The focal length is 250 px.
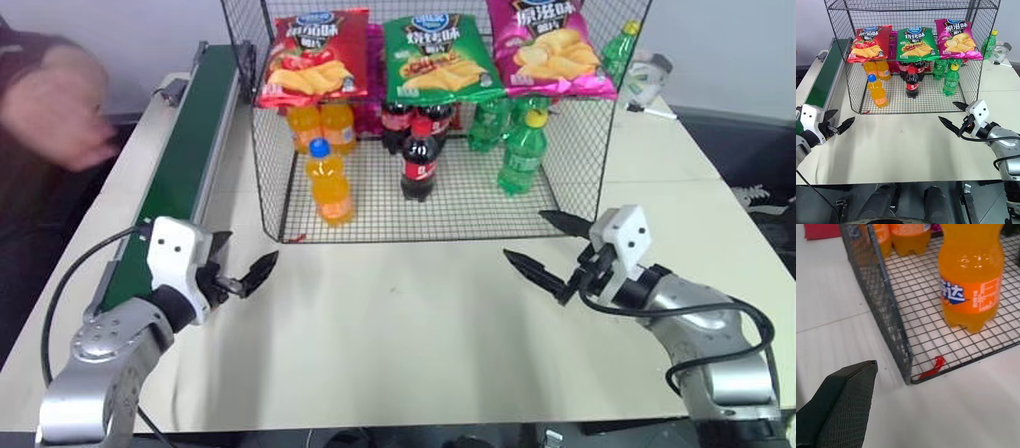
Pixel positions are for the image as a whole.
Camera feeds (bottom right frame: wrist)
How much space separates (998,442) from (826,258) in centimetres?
36.3

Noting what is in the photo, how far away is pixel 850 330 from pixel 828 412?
23.0 centimetres

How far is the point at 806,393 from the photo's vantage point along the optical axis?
0.236 m

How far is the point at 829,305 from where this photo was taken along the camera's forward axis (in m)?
0.327

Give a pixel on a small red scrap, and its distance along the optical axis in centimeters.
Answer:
(935,366), 24.1 centimeters

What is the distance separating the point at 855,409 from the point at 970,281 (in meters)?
0.173

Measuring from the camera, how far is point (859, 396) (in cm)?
8.5

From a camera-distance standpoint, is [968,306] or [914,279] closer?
[968,306]

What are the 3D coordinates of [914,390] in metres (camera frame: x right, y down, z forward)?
(0.006, 0.050, 0.225)

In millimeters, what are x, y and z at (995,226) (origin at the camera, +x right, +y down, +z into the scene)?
(71, -89, 196)

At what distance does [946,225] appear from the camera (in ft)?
0.660

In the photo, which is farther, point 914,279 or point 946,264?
point 914,279

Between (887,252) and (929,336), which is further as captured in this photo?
(887,252)

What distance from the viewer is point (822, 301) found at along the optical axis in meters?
0.333

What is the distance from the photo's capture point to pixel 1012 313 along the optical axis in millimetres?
284

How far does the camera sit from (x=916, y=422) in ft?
0.667

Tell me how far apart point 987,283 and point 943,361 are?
8.6cm

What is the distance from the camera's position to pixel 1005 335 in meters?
0.260
